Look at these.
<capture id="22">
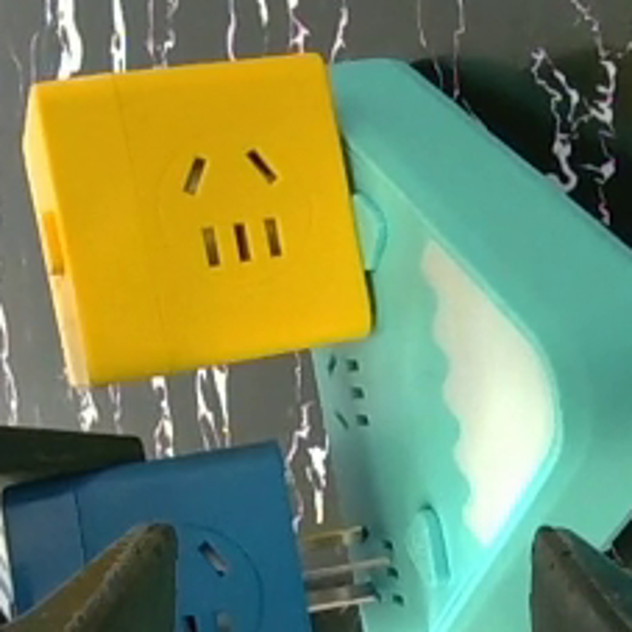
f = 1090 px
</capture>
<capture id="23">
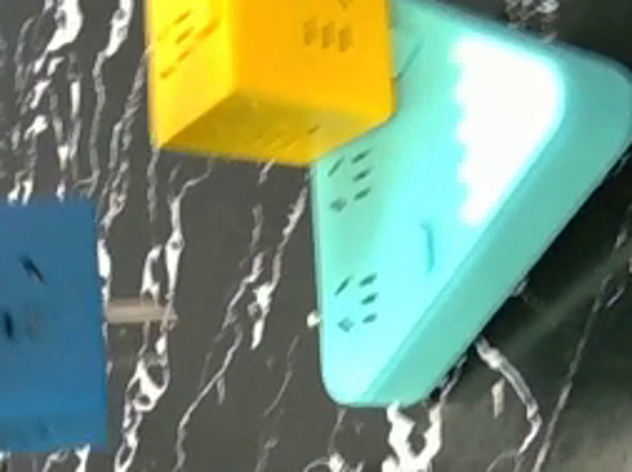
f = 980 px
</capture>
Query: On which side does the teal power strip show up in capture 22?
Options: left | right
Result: right
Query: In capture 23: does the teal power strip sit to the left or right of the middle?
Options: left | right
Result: right
